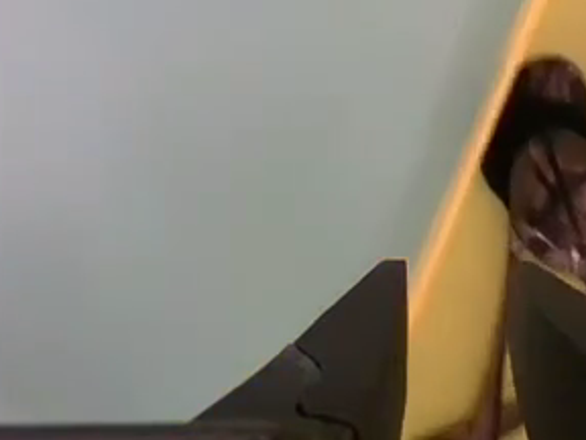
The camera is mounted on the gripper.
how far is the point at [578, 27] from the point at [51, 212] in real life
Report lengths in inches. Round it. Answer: 8 in.
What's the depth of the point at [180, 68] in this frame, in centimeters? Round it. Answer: 24 cm.
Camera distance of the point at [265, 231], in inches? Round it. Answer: 10 in.
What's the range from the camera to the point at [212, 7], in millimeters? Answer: 233 mm.
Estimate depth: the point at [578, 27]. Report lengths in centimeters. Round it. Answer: 22 cm.
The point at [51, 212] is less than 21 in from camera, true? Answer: Yes.
